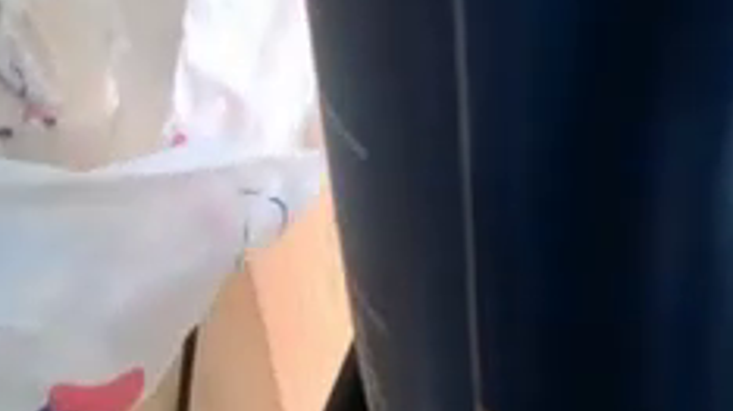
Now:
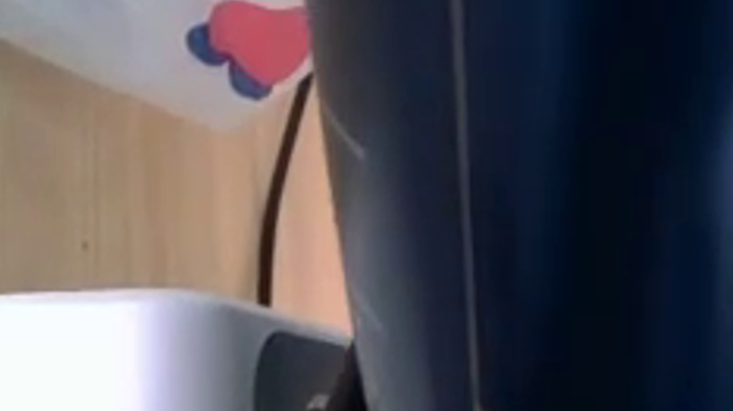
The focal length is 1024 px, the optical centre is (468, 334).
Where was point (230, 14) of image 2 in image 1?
[63, 393]
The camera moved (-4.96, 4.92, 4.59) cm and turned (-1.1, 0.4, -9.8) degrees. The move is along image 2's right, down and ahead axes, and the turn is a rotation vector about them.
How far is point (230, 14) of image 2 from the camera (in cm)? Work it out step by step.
Same point in image 1: (63, 393)
Lens distortion: small
With the camera's turn undone = (63, 393) rotated by (1.1, -0.4, 9.8) degrees = (52, 303)
Disparity in y = 303 - 14 = 289 px
Pixels from centre = 303 - 334 = -31 px
Depth = (focal length * move down - pixels from centre * move ahead) / disparity = (1024 * 4.92 - (-31) * 4.59) / 289 = (5038.08 - (-142.29)) / 289 = 5180.37 / 289 = 17.9 cm
